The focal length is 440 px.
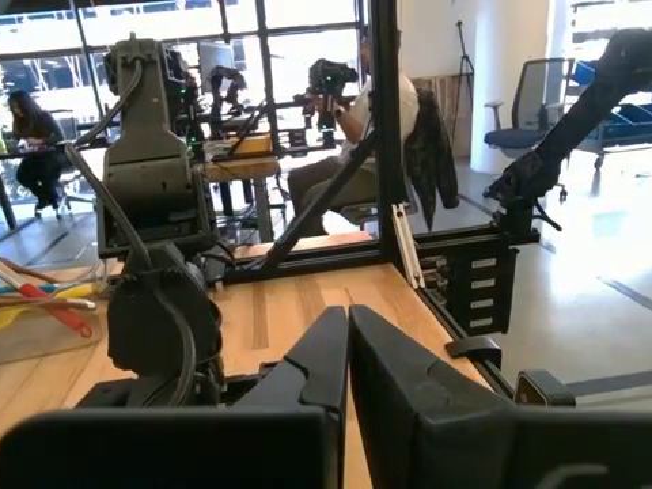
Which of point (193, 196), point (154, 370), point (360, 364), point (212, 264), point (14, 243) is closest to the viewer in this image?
point (360, 364)

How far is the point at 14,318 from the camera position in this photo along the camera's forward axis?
0.592 meters

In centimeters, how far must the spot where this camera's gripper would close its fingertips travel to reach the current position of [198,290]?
17.7

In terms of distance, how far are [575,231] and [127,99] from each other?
3401 millimetres

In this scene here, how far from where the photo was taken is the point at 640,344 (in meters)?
1.904

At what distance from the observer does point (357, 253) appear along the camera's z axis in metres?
0.816

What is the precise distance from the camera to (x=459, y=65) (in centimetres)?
438.8

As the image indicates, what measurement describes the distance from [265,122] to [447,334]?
2.055 meters

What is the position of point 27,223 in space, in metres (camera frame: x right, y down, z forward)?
(-2.934, -0.207, 4.184)

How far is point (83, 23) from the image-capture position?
3.933m

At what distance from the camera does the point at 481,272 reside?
0.828 metres

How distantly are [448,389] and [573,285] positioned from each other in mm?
2738

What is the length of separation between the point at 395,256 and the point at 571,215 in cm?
327.2

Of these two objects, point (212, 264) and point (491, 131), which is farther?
point (491, 131)

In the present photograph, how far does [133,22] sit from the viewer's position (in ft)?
13.133

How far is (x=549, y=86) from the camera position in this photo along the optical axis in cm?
364.3

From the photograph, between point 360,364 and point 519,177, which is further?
point 519,177

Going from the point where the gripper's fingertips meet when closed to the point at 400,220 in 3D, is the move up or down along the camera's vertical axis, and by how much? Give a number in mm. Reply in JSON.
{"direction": "up", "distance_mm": 60}

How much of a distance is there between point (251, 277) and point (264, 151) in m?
1.407

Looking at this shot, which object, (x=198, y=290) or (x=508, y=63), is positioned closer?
(x=198, y=290)

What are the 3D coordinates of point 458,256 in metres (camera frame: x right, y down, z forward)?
(0.243, 0.021, 0.818)

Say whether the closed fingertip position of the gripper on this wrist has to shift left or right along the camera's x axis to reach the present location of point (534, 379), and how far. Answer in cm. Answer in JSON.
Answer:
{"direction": "right", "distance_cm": 18.0}

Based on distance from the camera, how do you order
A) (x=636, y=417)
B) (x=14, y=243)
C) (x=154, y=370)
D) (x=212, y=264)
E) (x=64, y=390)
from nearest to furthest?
(x=636, y=417) < (x=154, y=370) < (x=64, y=390) < (x=212, y=264) < (x=14, y=243)

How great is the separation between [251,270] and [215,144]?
1.510m

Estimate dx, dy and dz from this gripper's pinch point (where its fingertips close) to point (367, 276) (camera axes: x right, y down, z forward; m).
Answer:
(0.065, 0.035, 0.647)

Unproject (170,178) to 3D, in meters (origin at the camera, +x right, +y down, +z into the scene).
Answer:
(-0.116, -0.049, 0.325)

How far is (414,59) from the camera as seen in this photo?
4351 millimetres
